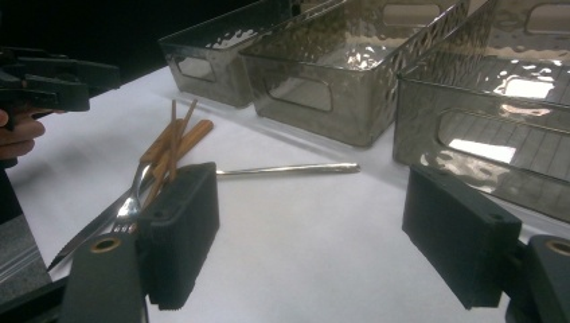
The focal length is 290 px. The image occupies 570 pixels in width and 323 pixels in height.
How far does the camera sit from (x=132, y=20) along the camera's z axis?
56.6cm

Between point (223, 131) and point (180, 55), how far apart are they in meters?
0.136

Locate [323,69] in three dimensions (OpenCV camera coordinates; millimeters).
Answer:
(32, -76, 242)

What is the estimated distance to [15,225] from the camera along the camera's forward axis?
1.176 m

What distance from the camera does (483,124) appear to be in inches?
7.12

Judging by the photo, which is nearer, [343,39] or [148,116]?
[148,116]

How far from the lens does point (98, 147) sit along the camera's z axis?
352 mm

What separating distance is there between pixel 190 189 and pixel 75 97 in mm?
225

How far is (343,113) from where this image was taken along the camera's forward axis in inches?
10.09

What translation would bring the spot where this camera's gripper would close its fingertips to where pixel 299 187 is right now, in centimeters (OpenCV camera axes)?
(0.3, 1.5, 13.4)

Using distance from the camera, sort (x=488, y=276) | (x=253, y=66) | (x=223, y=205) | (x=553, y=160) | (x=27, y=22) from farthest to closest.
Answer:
(x=27, y=22) > (x=253, y=66) > (x=223, y=205) > (x=553, y=160) > (x=488, y=276)

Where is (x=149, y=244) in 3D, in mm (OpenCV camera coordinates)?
(-30, 19, 66)

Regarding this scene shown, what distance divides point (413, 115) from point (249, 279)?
162 mm

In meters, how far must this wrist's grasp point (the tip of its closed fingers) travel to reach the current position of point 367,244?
0.105

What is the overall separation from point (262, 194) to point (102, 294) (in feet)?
0.648

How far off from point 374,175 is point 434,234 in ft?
0.533

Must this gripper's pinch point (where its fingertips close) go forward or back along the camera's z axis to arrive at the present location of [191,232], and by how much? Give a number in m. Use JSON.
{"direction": "back", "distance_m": 0.038}

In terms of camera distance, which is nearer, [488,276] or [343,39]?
[488,276]

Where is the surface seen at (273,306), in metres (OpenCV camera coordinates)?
(-0.007, 0.085, 0.171)

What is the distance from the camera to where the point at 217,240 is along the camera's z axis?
0.216 meters

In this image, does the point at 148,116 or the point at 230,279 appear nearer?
the point at 230,279

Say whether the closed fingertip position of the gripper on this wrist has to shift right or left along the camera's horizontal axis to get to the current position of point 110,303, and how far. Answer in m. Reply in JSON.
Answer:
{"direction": "left", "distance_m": 0.037}

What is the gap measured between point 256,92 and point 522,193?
0.251 m

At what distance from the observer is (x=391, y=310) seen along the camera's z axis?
15.9 cm

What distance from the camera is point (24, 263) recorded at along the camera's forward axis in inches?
40.95

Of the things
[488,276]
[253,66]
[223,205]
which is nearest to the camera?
[488,276]

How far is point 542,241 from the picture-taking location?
0.201 ft
